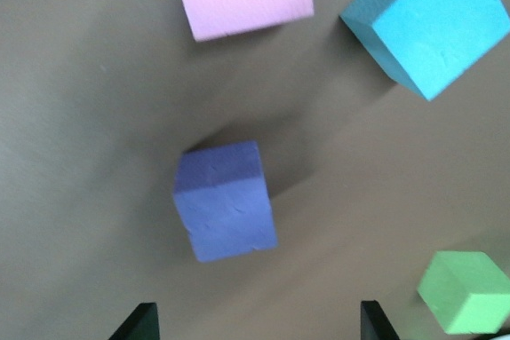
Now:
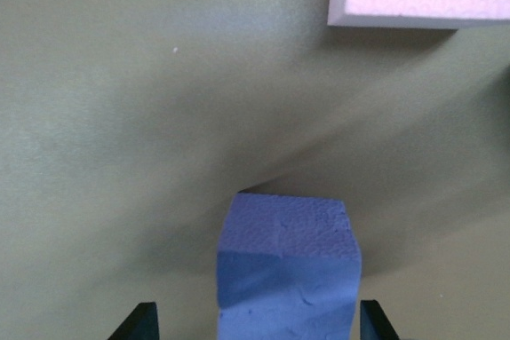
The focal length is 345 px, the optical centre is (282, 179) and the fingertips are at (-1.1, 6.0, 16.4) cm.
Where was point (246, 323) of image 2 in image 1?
[207, 234]
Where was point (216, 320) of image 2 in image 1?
[188, 237]
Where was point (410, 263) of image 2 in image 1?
[317, 169]
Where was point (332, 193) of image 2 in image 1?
[247, 136]
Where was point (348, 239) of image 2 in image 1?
[255, 165]
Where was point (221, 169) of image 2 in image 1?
[164, 140]
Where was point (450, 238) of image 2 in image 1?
[337, 144]
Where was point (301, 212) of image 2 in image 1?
[225, 156]
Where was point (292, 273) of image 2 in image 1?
[224, 196]
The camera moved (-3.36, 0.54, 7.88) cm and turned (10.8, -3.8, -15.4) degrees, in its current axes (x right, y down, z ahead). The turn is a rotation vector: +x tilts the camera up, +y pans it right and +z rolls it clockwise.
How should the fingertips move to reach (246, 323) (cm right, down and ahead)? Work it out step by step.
In image 1: (207, 234)
Lens distortion: small
Corrected for the turn = (207, 234) rotated by (-10.8, 3.8, 15.4) degrees = (207, 282)
Parallax in y = 282 - 323 = -41 px
Pixels from centre = 282 - 179 = 103 px
Depth = (focal length × move down - pixels from centre × move ahead) / parallax = (345 × 0.54 - 103 × 7.88) / (-41) = (186.3 - 811.64) / (-41) = -625.34 / (-41) = 15.3 cm
Right of the camera = (x - centre x) × depth / focal length = (246 - 282) × 15.3 / 345 = -1.6 cm
Down from the camera = (y - centre y) × depth / focal length = (323 - 179) × 15.3 / 345 = 6.4 cm
Offset = (right, down, depth) - fingertips = (-1.6, 6.4, 15.3) - (-1.1, 6.0, 16.4) = (-0.5, 0.4, -1.1) cm
Would closing now pinch that exact spot? yes
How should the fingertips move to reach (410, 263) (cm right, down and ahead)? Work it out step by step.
In image 1: (317, 169)
Lens distortion: small
Corrected for the turn = (317, 169) rotated by (-10.8, 3.8, 15.4) degrees = (333, 247)
Parallax in x = 333 - 410 = -77 px
Pixels from centre = 333 - 282 = 51 px
Depth = (focal length × move right - pixels from centre × move ahead) / parallax = (345 × (-3.36) - 51 × 7.88) / (-77) = (-1159.2 - 401.88) / (-77) = -1561.08 / (-77) = 20.3 cm
Right of the camera = (x - centre x) × depth / focal length = (410 - 282) × 20.3 / 345 = 7.5 cm
Down from the camera = (y - centre y) × depth / focal length = (263 - 179) × 20.3 / 345 = 4.9 cm
Offset = (right, down, depth) - fingertips = (7.5, 4.9, 20.3) - (-1.1, 6.0, 16.4) = (8.6, -1.1, 3.9) cm
Would closing now pinch that exact spot? no
